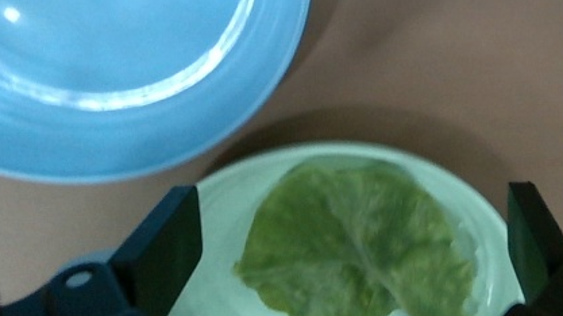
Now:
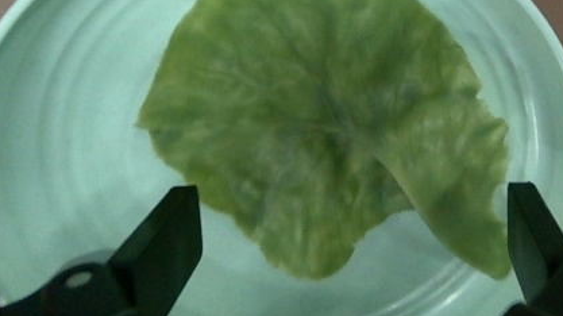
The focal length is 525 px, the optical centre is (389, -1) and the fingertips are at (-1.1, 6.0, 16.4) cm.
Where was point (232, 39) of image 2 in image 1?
[291, 212]
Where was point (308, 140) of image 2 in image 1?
[339, 271]
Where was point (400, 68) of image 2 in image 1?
[400, 226]
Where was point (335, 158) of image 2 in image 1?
[357, 280]
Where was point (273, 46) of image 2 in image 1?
[317, 216]
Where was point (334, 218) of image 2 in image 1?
[356, 315]
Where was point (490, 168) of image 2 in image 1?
[460, 288]
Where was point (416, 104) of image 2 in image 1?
[410, 249]
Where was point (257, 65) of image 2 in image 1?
[306, 228]
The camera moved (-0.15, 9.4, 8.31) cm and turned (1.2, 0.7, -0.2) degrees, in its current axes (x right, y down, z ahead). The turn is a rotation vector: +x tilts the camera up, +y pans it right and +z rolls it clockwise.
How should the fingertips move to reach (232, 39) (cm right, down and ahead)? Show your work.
Same point in image 1: (291, 212)
Lens distortion: small
Corrected for the turn = (291, 212) rotated by (-1.2, -0.7, 0.2) degrees = (283, 225)
Shift in y = 225 − 39 = 186 px
Pixels from centre = 225 − (-1) = 226 px
Depth = (focal length × move down − pixels from centre × move ahead) ÷ shift = (525 × 9.4 − 226 × 8.31) ÷ 186 = (4935 − 1878.06) ÷ 186 = 3056.94 ÷ 186 = 16.4 cm
Right of the camera = (x − centre x) × depth ÷ focal length = (232 − 389) × 16.4 ÷ 525 = -4.9 cm
Down from the camera = (y − centre y) × depth ÷ focal length = (39 − (-1)) × 16.4 ÷ 525 = 1.2 cm
Offset = (right, down, depth) − fingertips = (-4.9, 1.2, 16.4) − (-1.1, 6.0, 16.4) = (-3.8, -4.8, 0.0) cm
Would closing now pinch that exact spot? no
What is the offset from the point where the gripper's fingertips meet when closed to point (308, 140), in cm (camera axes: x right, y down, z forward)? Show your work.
Same point in image 1: (339, 271)
Lens distortion: small
Corrected for the turn = (339, 271) rotated by (-1.2, -0.7, 0.2) degrees = (331, 285)
Shift in y = 285 − 140 = 145 px
Pixels from centre = 285 − (-1) = 286 px
Depth = (focal length × move down − pixels from centre × move ahead) ÷ shift = (525 × 9.4 − 286 × 8.31) ÷ 145 = (4935 − 2376.66) ÷ 145 = 2558.34 ÷ 145 = 17.6 cm
Right of the camera = (x − centre x) × depth ÷ focal length = (308 − 389) × 17.6 ÷ 525 = -2.7 cm
Down from the camera = (y − centre y) × depth ÷ focal length = (140 − (-1)) × 17.6 ÷ 525 = 4.7 cm
Offset = (right, down, depth) − fingertips = (-2.7, 4.7, 17.6) − (-1.1, 6.0, 16.4) = (-1.6, -1.3, 1.2) cm
Would closing now pinch that exact spot? maybe
